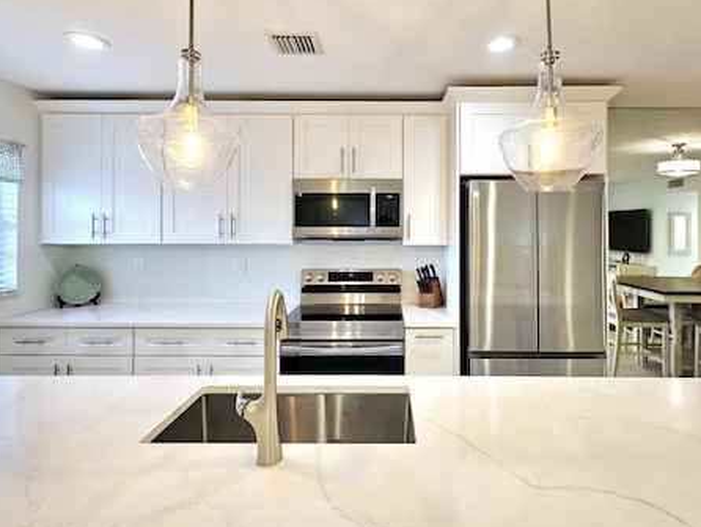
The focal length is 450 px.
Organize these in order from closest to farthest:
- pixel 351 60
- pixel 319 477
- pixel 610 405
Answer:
1. pixel 319 477
2. pixel 610 405
3. pixel 351 60

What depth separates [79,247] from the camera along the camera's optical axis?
343 centimetres

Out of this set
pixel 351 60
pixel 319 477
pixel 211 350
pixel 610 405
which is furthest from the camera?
pixel 211 350

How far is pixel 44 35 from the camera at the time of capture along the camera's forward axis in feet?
6.98

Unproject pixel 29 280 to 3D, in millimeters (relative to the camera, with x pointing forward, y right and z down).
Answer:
(3112, -2029, 89)

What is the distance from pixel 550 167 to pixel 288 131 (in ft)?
6.85

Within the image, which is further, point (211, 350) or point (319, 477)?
point (211, 350)

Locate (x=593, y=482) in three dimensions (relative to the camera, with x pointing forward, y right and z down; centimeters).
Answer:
(89, 48, 42)

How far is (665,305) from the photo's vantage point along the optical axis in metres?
3.69

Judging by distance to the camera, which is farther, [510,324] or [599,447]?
[510,324]

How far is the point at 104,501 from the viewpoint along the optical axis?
2.95 ft

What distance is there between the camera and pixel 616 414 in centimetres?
119

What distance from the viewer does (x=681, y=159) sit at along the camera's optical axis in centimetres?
321

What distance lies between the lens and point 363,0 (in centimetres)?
166

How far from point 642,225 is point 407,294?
1990mm

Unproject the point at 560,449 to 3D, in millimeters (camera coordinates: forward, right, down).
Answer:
(1024, 473, 411)

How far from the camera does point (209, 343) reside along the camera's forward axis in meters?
2.84

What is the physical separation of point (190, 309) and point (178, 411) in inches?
78.7

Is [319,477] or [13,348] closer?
[319,477]

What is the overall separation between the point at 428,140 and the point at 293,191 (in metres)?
0.94

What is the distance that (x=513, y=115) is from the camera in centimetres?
253

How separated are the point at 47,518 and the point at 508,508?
0.79 metres

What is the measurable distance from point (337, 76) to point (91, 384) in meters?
1.92
